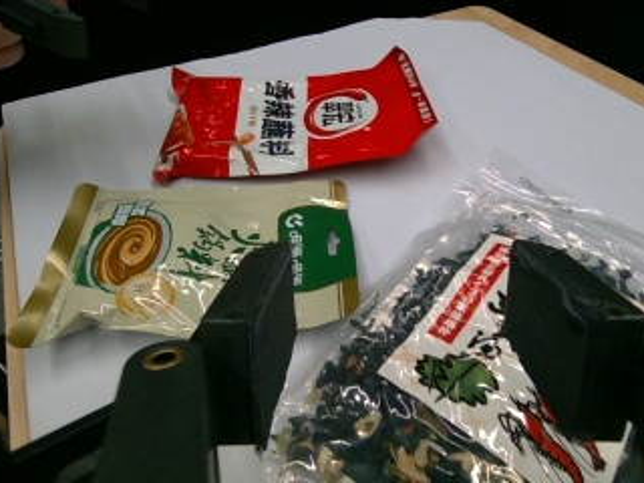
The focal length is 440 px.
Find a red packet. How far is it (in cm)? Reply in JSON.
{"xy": [256, 125], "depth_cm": 35.8}
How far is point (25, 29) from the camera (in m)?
0.22
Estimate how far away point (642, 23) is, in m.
1.32
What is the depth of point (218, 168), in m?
0.32
